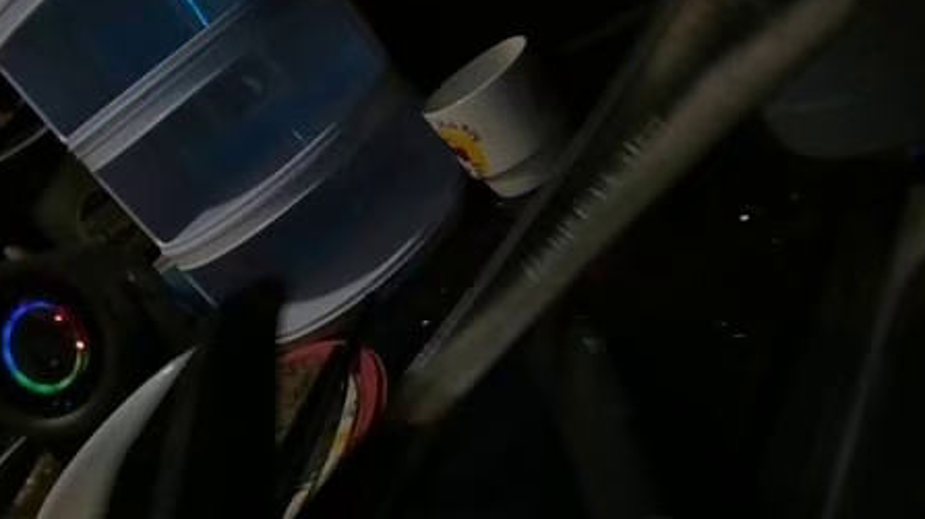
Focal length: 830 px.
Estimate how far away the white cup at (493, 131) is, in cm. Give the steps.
Actual size ≈ 7.6 cm
Edges: (458, 158), (549, 90)
Size in pixels = √((549 − 458)² + (158 − 90)²) = 114 px
Depth = focal length × actual size / size in pixels = 830 × 7.6 / 114 = 55.3 cm
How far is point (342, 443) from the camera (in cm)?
40.9
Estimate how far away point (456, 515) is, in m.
0.343
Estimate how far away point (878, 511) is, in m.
0.286
